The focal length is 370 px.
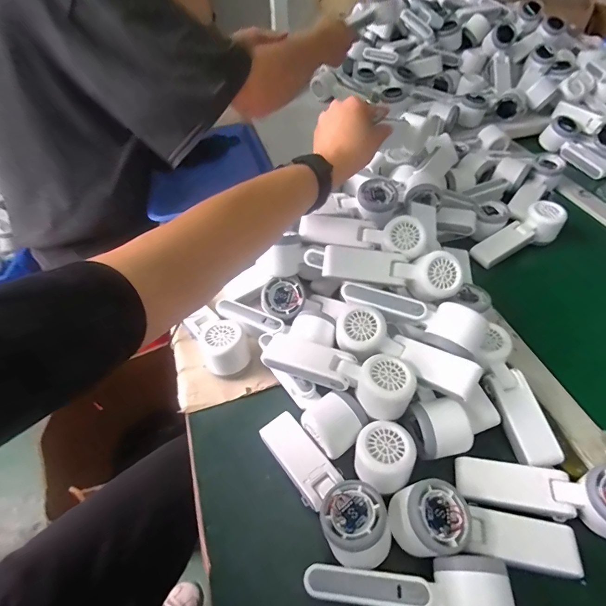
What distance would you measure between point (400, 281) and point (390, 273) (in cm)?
1.5

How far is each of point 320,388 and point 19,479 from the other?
1266mm

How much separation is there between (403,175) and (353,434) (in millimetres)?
455

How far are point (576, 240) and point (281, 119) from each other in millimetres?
722

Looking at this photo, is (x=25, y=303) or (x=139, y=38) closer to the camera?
(x=25, y=303)

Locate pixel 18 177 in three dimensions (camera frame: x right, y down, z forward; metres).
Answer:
(-0.558, -0.245, 0.725)

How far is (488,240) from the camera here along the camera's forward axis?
0.61 metres

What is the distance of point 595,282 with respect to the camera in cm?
57.2

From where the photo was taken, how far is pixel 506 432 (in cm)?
40.2

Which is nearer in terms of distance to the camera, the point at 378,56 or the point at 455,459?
the point at 455,459

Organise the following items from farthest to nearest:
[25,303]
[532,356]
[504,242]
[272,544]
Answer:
[504,242], [532,356], [272,544], [25,303]

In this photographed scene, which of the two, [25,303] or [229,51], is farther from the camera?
[229,51]

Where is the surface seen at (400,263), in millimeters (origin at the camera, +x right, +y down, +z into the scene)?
(119, -49, 455)

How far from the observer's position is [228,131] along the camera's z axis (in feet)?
2.89

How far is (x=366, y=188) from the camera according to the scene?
54.2cm

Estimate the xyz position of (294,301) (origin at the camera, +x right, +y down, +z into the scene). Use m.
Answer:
(-0.011, -0.002, 0.493)

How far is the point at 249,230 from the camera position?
336mm

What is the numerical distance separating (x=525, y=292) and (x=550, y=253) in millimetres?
74

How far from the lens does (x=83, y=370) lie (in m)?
0.26

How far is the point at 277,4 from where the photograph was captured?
1.12m

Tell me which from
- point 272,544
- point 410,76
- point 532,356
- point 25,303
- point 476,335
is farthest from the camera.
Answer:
point 410,76

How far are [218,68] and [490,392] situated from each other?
0.55 metres

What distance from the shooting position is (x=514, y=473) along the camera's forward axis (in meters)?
0.37
